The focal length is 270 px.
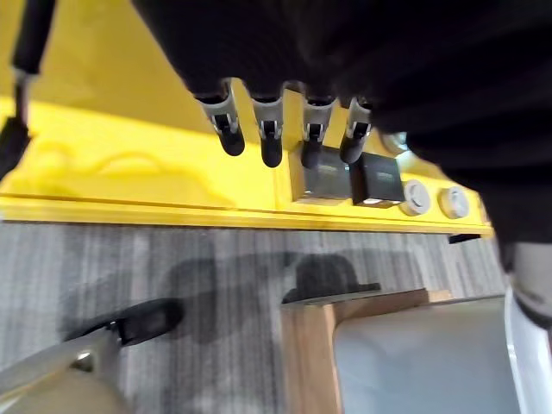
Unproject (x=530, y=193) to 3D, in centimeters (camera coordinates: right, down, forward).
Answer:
(5.7, -0.7, 6.2)

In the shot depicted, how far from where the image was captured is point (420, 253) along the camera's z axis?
0.846m

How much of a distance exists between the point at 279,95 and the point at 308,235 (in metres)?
0.594

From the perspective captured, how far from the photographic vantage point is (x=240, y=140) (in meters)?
0.160

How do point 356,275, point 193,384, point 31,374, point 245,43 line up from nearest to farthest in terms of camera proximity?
point 245,43
point 31,374
point 193,384
point 356,275

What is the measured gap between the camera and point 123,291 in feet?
1.633

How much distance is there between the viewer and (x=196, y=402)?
0.497 m

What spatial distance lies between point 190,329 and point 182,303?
0.174 ft

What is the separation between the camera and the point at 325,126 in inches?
5.84

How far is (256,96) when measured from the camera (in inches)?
3.65

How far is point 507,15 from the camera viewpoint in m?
0.041

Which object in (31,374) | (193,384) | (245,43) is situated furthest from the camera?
(193,384)

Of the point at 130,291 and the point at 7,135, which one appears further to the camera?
the point at 130,291

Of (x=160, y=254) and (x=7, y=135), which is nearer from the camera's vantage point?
(x=7, y=135)

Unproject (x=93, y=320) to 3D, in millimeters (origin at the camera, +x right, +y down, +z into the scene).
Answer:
(-326, 169, 470)

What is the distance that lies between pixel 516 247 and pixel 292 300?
22.85 inches

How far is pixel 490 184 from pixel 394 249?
2.599 feet

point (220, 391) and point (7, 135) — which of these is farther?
point (220, 391)

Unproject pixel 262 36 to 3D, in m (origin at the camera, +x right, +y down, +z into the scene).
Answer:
(-0.005, -0.045, 0.065)

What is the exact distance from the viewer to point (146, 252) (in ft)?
1.721

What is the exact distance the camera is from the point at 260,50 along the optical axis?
0.229 feet

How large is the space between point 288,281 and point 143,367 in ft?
1.061

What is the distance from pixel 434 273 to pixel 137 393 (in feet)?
2.741
